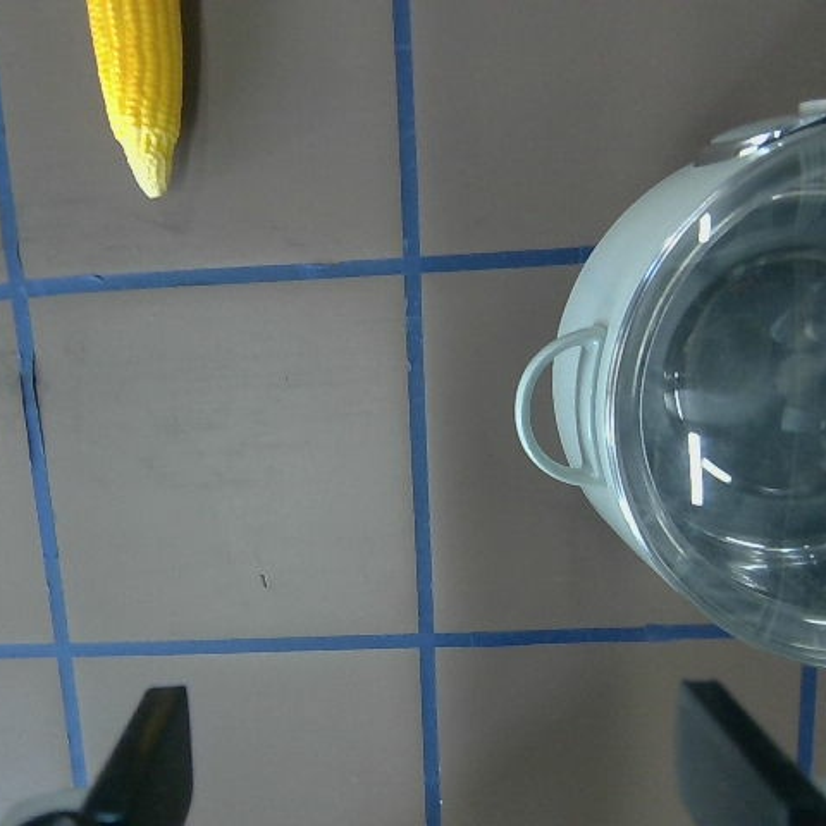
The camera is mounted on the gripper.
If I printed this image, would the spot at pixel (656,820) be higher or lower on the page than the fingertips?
lower
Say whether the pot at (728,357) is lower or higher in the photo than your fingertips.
higher
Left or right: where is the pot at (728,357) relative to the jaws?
right
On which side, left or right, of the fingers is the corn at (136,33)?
left
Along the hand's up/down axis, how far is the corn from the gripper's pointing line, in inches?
up by 9.1 inches
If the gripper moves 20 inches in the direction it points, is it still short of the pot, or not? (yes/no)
no
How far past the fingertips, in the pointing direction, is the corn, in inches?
about 11.1 inches
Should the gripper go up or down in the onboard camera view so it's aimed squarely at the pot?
up
